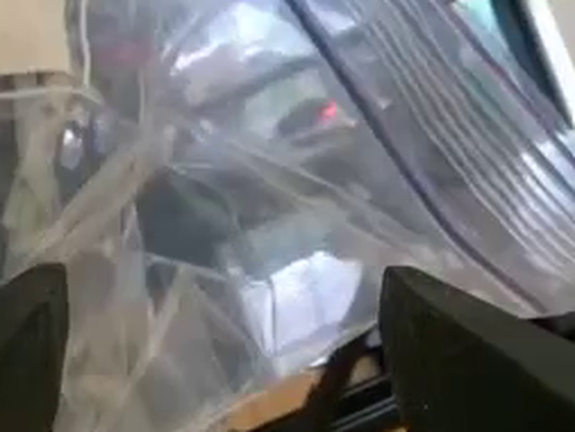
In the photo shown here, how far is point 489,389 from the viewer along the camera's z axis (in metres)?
0.083

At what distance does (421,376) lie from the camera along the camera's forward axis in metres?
0.099

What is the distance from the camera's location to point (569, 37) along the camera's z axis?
10.164 feet

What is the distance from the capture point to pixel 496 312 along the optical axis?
0.093 meters

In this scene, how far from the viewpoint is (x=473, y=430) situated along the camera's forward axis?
0.286 ft

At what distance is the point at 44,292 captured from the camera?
0.294 feet

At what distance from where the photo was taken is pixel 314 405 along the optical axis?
711 mm

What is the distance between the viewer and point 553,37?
3095mm

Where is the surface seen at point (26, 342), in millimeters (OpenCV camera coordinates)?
(-29, 14, 79)

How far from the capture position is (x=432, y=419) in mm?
96

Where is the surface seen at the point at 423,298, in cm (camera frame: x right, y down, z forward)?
(1.6, 1.0, 9.7)
